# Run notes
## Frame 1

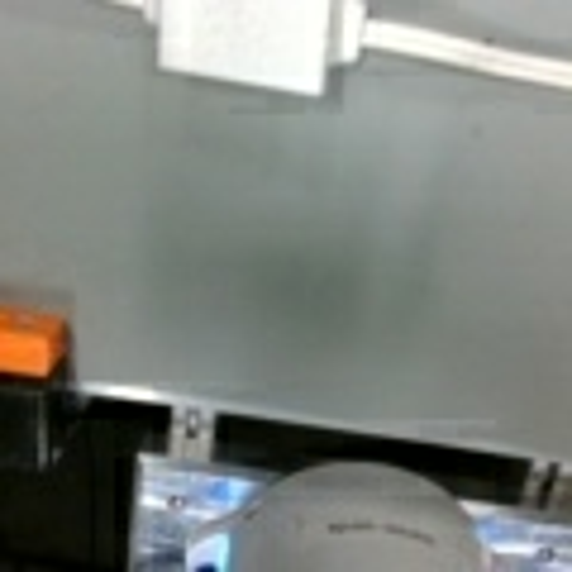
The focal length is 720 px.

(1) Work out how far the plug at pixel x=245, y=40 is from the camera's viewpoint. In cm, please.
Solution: 18.2
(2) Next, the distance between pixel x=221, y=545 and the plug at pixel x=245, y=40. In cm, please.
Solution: 29.2
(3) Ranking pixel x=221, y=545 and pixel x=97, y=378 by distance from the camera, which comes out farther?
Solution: pixel x=221, y=545
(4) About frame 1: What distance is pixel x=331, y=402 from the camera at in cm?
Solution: 25.1
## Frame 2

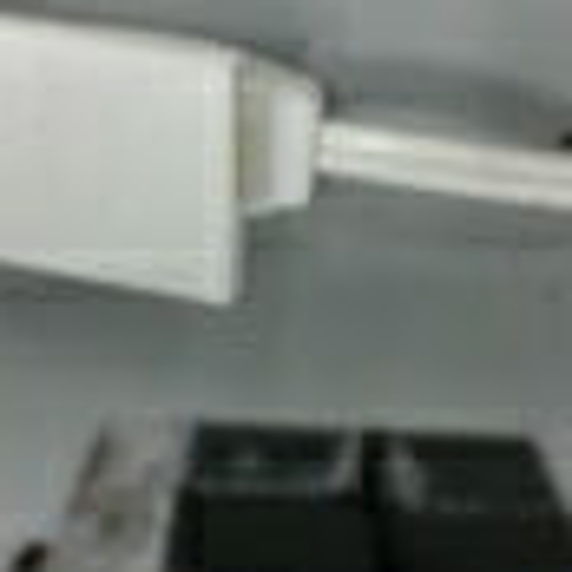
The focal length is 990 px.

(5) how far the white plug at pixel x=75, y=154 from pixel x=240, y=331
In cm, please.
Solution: 4.8
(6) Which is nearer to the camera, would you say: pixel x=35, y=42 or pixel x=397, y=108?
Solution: pixel x=35, y=42
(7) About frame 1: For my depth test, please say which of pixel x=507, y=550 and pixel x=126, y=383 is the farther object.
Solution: pixel x=507, y=550
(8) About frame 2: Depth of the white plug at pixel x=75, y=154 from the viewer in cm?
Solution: 12.2
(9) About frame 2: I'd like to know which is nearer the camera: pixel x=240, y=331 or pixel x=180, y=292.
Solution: pixel x=180, y=292
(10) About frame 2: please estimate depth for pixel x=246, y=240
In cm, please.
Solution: 15.4
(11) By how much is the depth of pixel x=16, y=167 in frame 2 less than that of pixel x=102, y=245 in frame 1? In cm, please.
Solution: 10.8
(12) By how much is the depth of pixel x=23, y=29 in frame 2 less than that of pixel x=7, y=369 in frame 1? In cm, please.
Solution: 11.6
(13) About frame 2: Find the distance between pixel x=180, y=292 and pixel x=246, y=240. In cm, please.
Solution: 2.9
